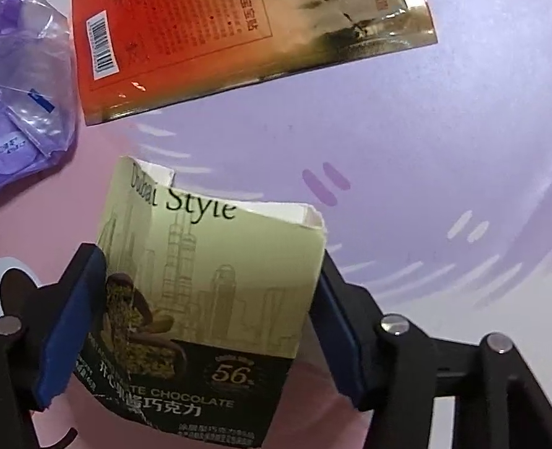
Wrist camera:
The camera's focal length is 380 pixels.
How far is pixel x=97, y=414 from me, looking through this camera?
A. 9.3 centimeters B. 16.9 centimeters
B. 16.9 centimeters
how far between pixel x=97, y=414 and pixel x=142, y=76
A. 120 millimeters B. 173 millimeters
B. 173 millimeters
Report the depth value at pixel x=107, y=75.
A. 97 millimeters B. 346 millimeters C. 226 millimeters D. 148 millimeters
D. 148 millimeters
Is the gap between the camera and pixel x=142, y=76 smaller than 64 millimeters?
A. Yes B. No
B. No
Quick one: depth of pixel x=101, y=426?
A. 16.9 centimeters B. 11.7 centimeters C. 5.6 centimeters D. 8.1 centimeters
A. 16.9 centimeters
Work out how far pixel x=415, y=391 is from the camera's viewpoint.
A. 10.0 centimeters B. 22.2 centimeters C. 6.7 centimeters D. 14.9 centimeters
C. 6.7 centimeters
